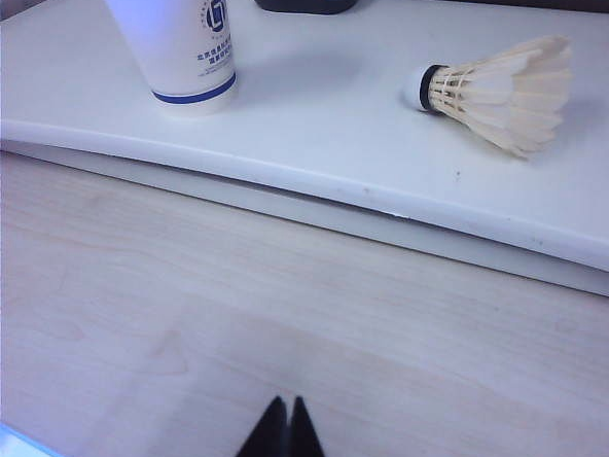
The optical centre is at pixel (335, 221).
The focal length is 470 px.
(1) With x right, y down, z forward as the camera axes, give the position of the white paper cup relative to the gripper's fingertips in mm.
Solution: (-79, -145, 158)
